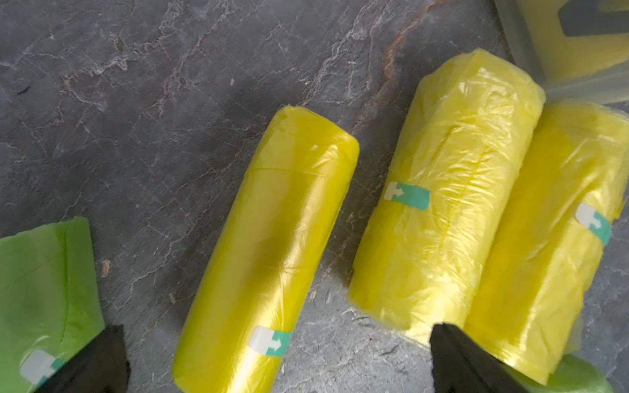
**i need the depth for pixel (448, 230)**
It's roughly 165 mm from the lens.

**how much further is pixel (82, 139) than pixel (478, 390) from the cam**
I'd say 85 mm.

**Let me know the depth of pixel (70, 36).**
The camera is 165 mm from pixel (70, 36).

